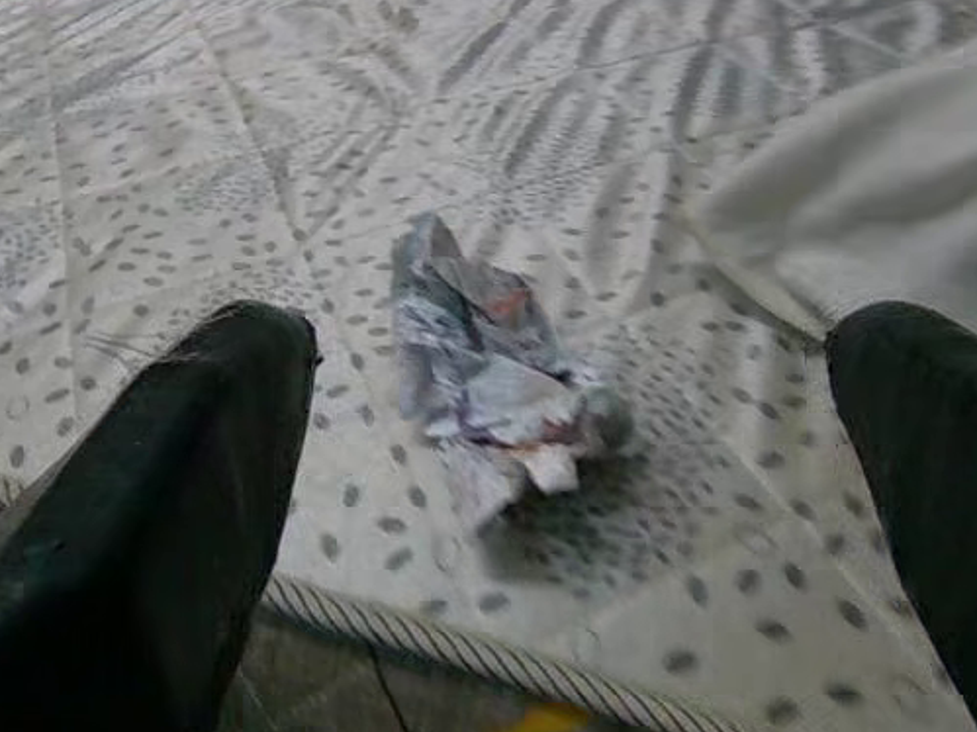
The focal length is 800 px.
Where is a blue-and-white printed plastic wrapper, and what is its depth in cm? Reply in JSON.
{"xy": [513, 413], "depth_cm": 24.8}
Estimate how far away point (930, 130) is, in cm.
25.5
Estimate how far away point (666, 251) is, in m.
0.350
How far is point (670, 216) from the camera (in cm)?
37.1
